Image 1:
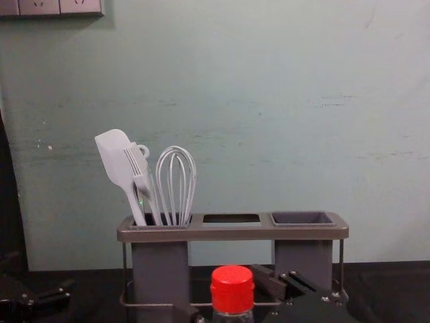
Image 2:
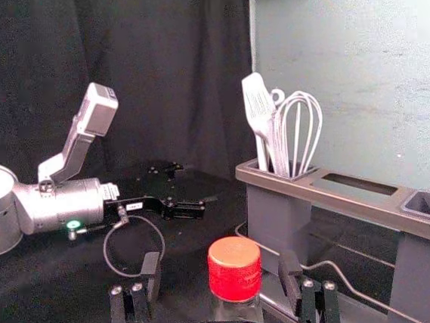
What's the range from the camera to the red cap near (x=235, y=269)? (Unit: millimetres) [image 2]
about 154 mm
